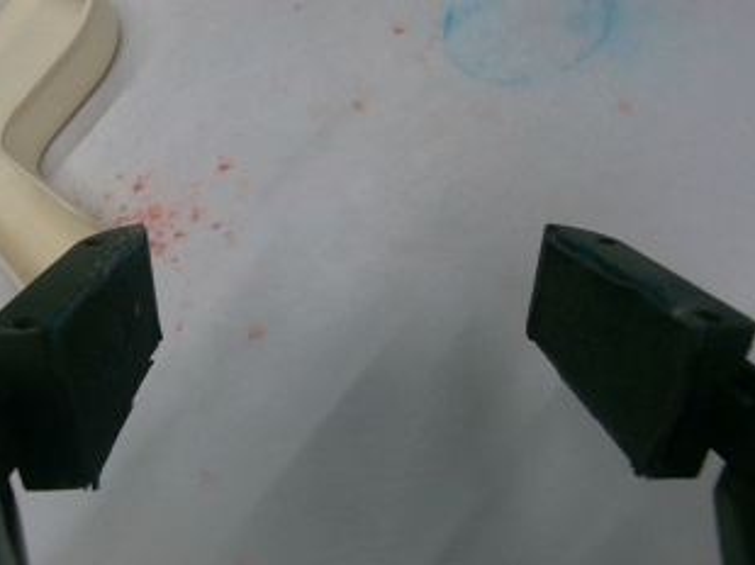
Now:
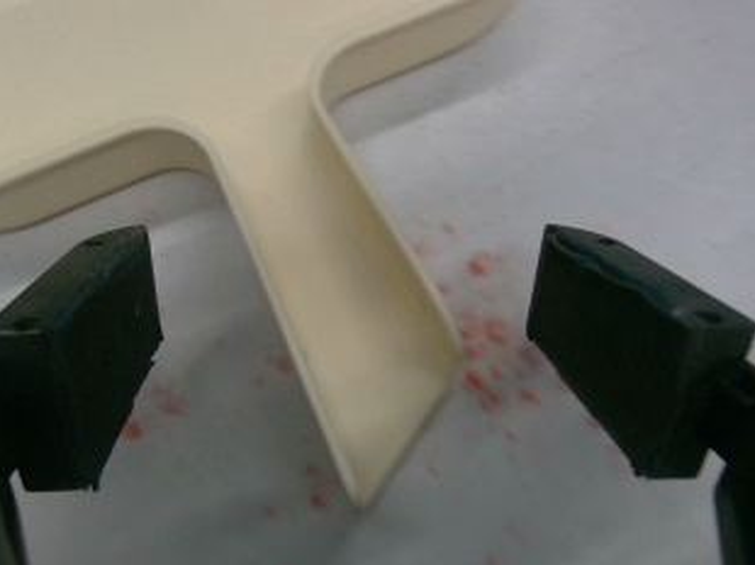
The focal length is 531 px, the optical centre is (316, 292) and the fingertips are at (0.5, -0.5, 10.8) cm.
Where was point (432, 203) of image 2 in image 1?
[122, 193]
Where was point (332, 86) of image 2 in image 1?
[22, 142]
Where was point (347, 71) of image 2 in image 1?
[27, 130]
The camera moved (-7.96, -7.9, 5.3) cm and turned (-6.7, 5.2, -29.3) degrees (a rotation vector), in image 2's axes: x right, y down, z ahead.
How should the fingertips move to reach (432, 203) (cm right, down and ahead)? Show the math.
Same point in image 1: (122, 193)
Lens distortion: small
Without the rotation = (122, 193) rotated by (6.7, -5.2, 29.3) degrees = (155, 23)
Disparity in x = 155 - 432 = -277 px
Pixels from centre = 155 - 316 = -161 px
Depth = (focal length · move right - pixels from centre · move ahead) / disparity = (531 · (-7.96) - (-161) · 5.3) / (-277) = (-4226.76 - (-853.3)) / (-277) = -3373.46 / (-277) = 12.2 cm
Right of the camera = (x - centre x) · depth / focal length = (432 - 316) · 12.2 / 531 = 2.7 cm
Down from the camera = (y - centre y) · depth / focal length = (203 - 292) · 12.2 / 531 = -2.0 cm
Offset = (right, down, depth) - fingertips = (2.7, -2.0, 12.2) - (0.5, -0.5, 10.8) = (2.2, -1.5, 1.4) cm
Between the fingers? no
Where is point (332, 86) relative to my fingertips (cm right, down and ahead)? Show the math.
Same point in image 1: (22, 142)
Lens distortion: small
Without the rotation = (22, 142) rotated by (6.7, -5.2, 29.3) degrees = (81, -89)
Disparity in x = 81 - 332 = -251 px
Pixels from centre = 81 - 316 = -235 px
Depth = (focal length · move right - pixels from centre · move ahead) / disparity = (531 · (-7.96) - (-235) · 5.3) / (-251) = (-4226.76 - (-1245.5)) / (-251) = -2981.26 / (-251) = 11.9 cm
Right of the camera = (x - centre x) · depth / focal length = (332 - 316) · 11.9 / 531 = 0.4 cm
Down from the camera = (y - centre y) · depth / focal length = (86 - 292) · 11.9 / 531 = -4.6 cm
Offset = (right, down, depth) - fingertips = (0.4, -4.6, 11.9) - (0.5, -0.5, 10.8) = (-0.1, -4.1, 1.1) cm
Between the fingers? no
